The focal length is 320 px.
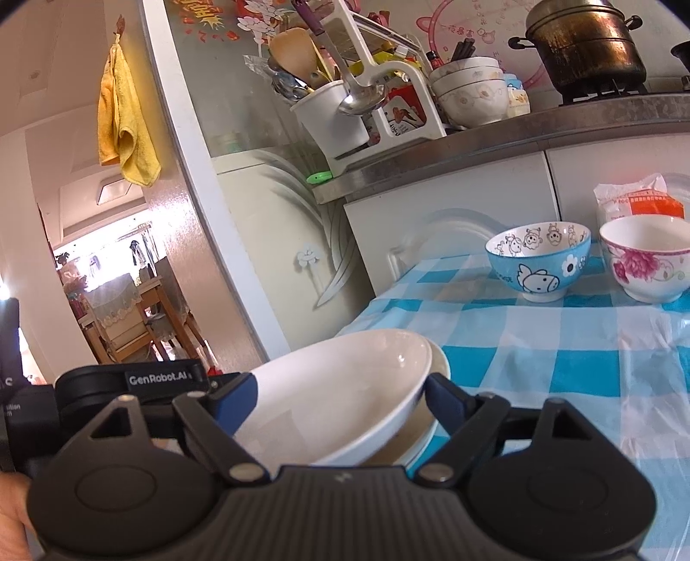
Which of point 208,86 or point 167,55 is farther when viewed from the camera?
point 208,86

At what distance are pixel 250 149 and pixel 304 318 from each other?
1.216 ft

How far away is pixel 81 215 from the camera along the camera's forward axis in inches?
126.71

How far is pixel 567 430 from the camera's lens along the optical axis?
0.07 metres

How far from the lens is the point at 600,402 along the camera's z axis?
15.2cm

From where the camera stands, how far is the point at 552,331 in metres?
0.24

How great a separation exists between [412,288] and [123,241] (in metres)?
4.85

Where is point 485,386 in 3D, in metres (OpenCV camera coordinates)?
(0.107, 0.064, 0.221)

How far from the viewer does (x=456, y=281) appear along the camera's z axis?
1.404 feet

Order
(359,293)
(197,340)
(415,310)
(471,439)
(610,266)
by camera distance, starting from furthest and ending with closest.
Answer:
(197,340)
(359,293)
(415,310)
(610,266)
(471,439)

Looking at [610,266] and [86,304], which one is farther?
[86,304]

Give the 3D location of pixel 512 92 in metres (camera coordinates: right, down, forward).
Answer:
(0.319, -0.395, 0.451)

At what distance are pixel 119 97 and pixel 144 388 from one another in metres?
0.62

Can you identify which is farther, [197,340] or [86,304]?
[197,340]

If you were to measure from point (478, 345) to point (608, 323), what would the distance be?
125 millimetres

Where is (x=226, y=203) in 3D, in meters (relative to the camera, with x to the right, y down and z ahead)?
(-0.195, -0.164, 0.499)

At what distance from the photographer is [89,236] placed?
341.3 cm

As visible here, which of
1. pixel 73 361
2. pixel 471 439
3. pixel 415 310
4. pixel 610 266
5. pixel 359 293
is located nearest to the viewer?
pixel 471 439

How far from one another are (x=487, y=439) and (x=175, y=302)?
285.9cm

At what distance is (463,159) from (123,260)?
479.8 cm

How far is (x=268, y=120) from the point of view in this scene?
2.007ft

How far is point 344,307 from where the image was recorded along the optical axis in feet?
2.46

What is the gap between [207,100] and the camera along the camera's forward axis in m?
0.50
